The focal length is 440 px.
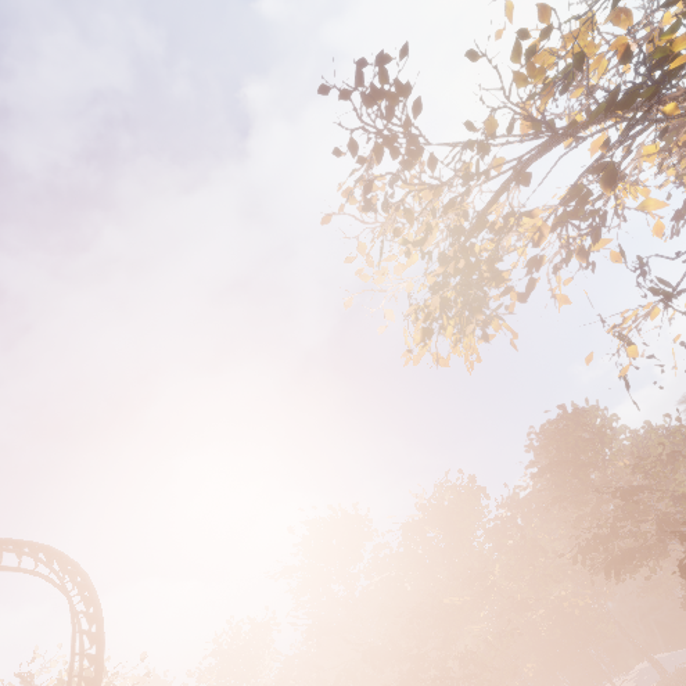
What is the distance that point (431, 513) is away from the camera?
67.6 m

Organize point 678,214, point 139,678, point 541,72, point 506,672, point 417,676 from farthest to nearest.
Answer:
point 506,672
point 417,676
point 678,214
point 139,678
point 541,72

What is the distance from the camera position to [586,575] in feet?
207

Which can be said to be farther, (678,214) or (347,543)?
(347,543)

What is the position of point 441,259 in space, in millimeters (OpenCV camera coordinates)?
(5016, -4129, 22805)

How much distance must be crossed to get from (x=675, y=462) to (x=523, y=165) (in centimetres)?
4360

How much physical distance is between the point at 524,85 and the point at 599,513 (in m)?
51.7

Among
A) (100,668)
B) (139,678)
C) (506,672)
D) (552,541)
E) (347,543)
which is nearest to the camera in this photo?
(100,668)

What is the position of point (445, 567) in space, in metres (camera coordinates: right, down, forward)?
(14.95, 32.94, 62.76)

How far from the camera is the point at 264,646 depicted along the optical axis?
54619 mm

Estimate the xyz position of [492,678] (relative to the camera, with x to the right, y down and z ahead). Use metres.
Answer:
(18.39, 41.36, 52.09)

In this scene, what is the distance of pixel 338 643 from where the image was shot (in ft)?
186

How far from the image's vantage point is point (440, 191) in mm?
18446

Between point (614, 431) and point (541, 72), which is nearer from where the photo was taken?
point (541, 72)

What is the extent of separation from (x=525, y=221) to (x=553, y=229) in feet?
9.18

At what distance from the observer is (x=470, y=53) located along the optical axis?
1550cm

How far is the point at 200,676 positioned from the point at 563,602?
170ft

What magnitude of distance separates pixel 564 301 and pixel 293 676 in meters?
60.5

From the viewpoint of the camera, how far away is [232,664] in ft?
172

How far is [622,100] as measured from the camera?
13.4 m

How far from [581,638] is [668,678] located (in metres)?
11.6

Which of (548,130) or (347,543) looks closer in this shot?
(548,130)

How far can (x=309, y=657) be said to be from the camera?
56.2 metres
